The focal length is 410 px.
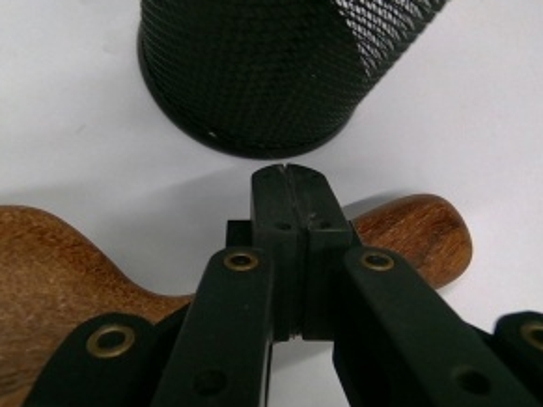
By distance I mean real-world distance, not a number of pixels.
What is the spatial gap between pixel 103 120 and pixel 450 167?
5.05 inches

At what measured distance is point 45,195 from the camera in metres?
0.115

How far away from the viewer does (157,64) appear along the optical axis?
12.3 cm

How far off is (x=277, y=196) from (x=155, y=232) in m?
0.050

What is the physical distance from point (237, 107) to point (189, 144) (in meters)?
0.025

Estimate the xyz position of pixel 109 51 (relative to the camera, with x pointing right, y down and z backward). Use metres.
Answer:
(-0.056, -0.052, -0.136)

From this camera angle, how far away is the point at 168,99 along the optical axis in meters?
0.130

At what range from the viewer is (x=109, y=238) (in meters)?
0.116

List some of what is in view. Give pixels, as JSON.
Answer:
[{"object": "black mesh cup", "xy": [273, 60]}]

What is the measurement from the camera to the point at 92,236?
0.378 feet

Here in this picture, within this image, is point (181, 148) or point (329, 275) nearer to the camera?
point (329, 275)

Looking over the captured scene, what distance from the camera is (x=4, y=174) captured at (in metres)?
0.114

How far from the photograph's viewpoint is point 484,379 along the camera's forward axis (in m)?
0.047

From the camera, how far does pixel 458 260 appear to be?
0.121 m

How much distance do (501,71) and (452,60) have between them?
0.084ft

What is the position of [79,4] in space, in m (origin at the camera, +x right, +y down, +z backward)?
(-0.067, -0.070, -0.138)

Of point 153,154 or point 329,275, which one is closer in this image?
point 329,275

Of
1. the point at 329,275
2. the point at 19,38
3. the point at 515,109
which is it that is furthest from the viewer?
the point at 515,109
